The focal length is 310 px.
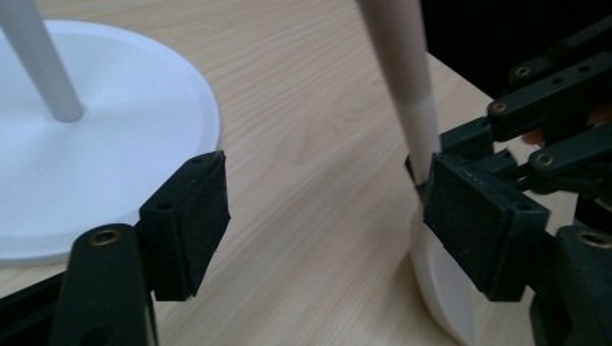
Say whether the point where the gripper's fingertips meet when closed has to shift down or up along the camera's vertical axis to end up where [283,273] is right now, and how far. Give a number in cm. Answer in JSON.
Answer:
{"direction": "down", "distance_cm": 6.1}

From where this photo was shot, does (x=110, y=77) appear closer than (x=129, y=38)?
Yes

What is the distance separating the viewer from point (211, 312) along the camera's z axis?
0.184m

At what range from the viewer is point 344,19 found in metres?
0.431

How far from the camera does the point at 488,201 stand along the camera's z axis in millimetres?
76

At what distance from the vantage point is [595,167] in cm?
10.9

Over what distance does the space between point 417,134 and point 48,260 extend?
203mm

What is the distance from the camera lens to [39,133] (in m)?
0.205

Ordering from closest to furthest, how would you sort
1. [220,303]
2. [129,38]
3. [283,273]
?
[220,303]
[283,273]
[129,38]

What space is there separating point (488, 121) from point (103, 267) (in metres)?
0.160

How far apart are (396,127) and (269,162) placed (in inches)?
5.94

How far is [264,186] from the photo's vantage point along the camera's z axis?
243 mm

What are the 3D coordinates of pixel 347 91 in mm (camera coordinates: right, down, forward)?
(47, -88, 341)

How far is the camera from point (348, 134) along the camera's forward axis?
0.994ft

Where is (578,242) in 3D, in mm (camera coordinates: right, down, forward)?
(58, 15, 65)

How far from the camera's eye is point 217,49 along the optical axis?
12.49 inches

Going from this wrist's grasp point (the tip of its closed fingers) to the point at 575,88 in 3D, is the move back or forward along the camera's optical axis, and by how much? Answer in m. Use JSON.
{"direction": "forward", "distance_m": 0.019}

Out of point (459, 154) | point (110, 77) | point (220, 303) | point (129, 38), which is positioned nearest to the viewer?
point (459, 154)

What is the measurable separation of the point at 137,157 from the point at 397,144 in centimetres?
23.3

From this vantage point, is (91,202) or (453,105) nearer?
(91,202)

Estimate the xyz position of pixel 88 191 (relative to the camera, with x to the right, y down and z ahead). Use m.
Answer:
(-0.134, 0.012, 0.194)

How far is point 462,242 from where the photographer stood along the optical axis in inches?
3.45

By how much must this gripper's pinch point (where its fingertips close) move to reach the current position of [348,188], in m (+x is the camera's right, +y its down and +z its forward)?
(0.027, 0.007, 0.154)

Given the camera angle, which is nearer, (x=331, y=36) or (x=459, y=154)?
(x=459, y=154)

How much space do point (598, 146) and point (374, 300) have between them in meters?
0.156

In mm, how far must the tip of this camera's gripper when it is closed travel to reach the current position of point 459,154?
73
